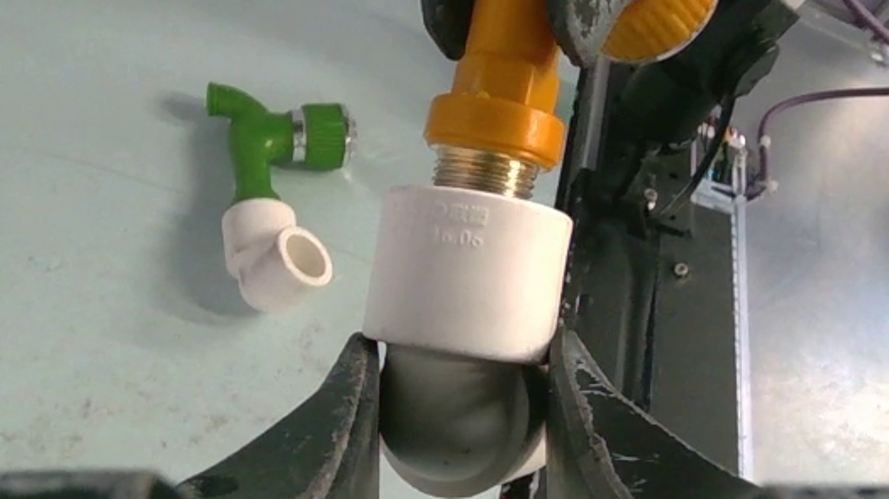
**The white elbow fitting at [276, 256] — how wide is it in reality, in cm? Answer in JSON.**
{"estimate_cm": 4}

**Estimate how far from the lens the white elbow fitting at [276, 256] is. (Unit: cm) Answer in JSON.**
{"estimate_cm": 34}

